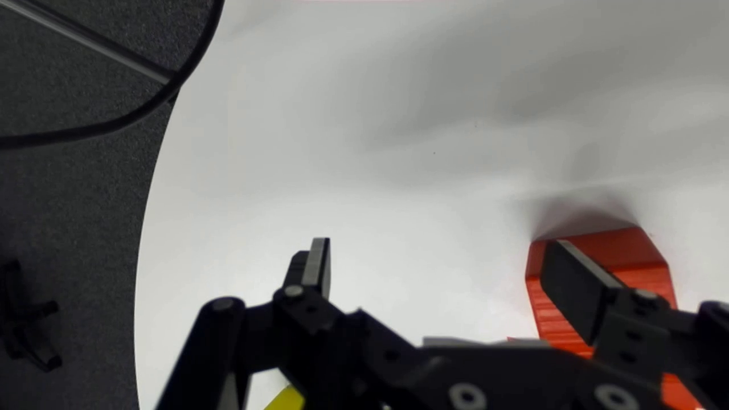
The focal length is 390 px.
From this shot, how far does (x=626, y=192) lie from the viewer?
186 mm

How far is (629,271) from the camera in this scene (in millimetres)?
157

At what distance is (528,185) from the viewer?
0.204m

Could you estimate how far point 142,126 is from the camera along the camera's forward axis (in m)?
1.434

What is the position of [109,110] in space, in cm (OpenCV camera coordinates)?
(-95.4, -36.2, 149.4)

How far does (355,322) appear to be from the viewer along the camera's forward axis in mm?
96

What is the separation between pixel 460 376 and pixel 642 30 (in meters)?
0.177

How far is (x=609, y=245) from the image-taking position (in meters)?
0.180

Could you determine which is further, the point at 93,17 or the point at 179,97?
the point at 93,17

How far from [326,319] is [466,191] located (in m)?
0.141

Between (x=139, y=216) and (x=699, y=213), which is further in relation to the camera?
(x=139, y=216)

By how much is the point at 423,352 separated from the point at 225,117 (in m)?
0.247

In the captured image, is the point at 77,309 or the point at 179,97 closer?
the point at 179,97

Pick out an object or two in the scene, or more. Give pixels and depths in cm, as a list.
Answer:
- cube (643, 279): 15.6 cm

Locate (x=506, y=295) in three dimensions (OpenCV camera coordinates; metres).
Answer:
(0.084, 0.052, 0.221)

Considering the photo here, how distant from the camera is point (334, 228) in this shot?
264 millimetres

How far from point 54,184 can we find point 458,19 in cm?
211.6

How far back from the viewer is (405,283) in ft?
0.815
